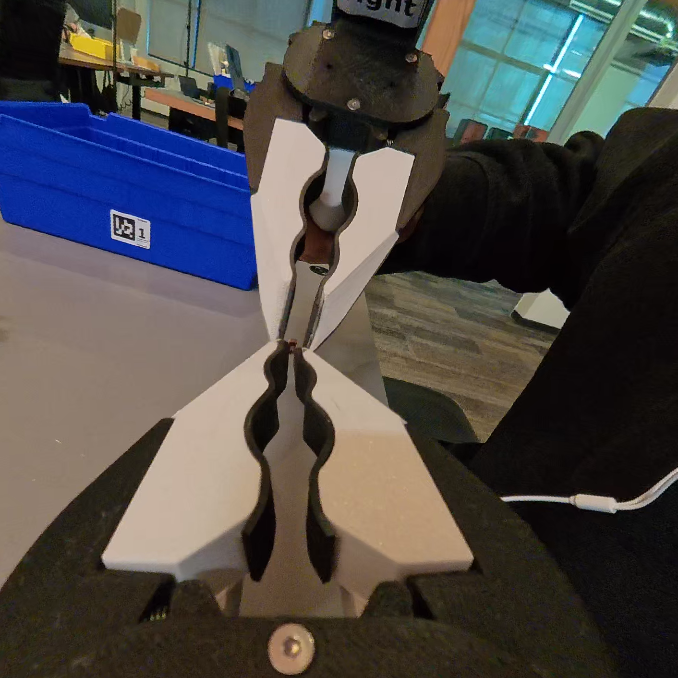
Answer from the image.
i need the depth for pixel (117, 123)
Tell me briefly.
Along the camera's viewing axis, pixel (117, 123) is 52.0 centimetres out.
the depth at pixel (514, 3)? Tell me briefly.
The estimated depth of pixel (514, 3) from the camera is 534.0 centimetres.
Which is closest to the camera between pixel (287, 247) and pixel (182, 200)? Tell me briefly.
Comparing pixel (287, 247) and pixel (182, 200), the smaller distance from the camera belongs to pixel (287, 247).
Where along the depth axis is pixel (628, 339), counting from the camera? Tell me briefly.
From the viewpoint of this photo, pixel (628, 339) is 22.3 centimetres away.
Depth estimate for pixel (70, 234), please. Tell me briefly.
Pixel (70, 234) is at a depth of 39.5 centimetres.
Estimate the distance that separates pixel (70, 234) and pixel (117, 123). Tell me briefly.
The segment joining pixel (70, 234) and pixel (117, 123) has a length of 21.3 centimetres.
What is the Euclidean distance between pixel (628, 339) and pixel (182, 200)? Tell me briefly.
Measured in 3D, the distance from pixel (628, 339) to pixel (182, 200) is 36.5 centimetres.
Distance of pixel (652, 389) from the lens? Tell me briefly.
Measured from the camera, pixel (652, 389) is 19.9 centimetres away.
